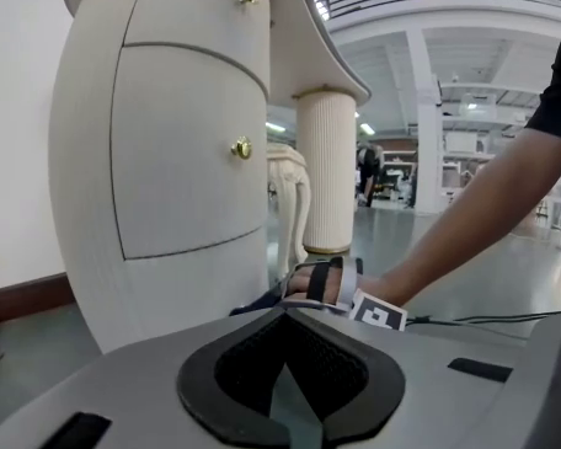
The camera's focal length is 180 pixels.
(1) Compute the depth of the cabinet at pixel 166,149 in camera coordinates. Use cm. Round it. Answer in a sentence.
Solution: From the viewpoint of this photo, the cabinet at pixel 166,149 is 16 cm away.
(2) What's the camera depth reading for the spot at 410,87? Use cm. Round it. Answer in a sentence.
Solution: The distance between the lens and the spot at 410,87 is 273 cm.
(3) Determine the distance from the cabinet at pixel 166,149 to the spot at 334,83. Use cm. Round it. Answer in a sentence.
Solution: A string stretched from the cabinet at pixel 166,149 to the spot at 334,83 would measure 72 cm.
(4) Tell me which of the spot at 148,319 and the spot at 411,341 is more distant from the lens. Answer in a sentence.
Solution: Comparing the spot at 411,341 and the spot at 148,319, the more distant object is the spot at 148,319.
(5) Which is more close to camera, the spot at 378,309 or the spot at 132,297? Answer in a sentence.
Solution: Looking at the spot at 378,309 and the spot at 132,297, what sits nearer the lens is the spot at 132,297.
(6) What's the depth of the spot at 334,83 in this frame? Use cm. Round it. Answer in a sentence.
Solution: The spot at 334,83 has a depth from the camera of 60 cm.
